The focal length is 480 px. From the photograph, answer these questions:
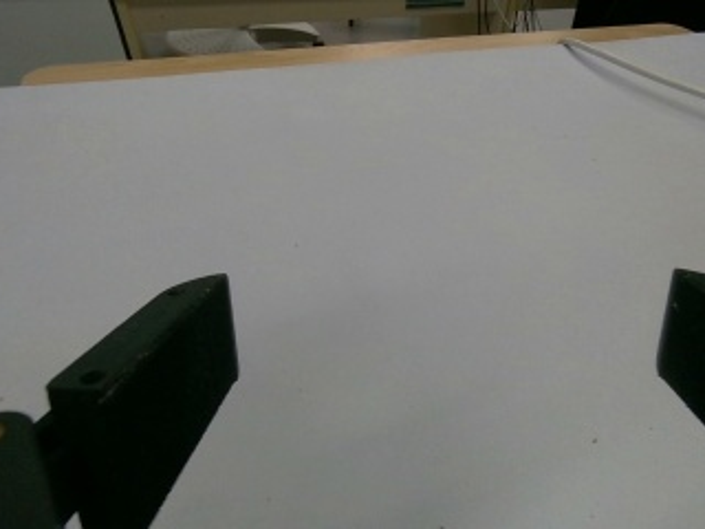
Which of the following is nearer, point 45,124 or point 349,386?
point 349,386

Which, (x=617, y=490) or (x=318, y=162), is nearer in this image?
(x=617, y=490)

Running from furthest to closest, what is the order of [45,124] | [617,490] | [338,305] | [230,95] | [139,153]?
[230,95]
[45,124]
[139,153]
[338,305]
[617,490]

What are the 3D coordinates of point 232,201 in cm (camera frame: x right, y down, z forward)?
(-7.0, -3.7, 28.8)

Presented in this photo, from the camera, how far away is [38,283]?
24.2 cm

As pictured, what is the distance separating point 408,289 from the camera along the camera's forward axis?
23.7 centimetres

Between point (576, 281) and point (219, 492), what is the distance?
191 mm

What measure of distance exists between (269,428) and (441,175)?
19.6cm

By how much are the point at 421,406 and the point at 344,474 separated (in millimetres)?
40

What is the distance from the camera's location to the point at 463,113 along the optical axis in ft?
1.230

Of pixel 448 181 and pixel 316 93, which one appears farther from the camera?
pixel 316 93

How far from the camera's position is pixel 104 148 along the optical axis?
0.330m

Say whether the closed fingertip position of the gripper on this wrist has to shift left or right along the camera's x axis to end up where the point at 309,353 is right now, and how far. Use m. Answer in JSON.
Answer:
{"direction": "left", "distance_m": 0.038}

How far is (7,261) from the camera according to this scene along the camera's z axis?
0.829 ft

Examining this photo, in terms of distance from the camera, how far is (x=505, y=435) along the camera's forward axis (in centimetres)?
18.0

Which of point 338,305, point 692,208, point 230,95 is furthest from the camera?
point 230,95

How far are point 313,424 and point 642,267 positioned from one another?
0.193 meters

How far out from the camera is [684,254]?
0.836ft

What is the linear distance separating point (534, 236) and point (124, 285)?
216mm

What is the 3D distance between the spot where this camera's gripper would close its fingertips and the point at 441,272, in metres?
0.136

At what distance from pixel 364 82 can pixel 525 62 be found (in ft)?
0.567

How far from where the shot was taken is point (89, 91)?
0.393m

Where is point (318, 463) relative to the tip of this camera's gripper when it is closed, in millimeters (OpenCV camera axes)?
(-32, 65, 62)

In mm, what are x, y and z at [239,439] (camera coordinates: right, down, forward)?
(-42, 65, 182)

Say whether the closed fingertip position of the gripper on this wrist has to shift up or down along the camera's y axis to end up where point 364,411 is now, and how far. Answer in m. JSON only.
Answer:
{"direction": "down", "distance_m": 0.050}

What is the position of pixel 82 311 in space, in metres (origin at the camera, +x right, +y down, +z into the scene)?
(-0.122, 0.022, 0.228)

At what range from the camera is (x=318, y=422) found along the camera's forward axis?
18.7 cm
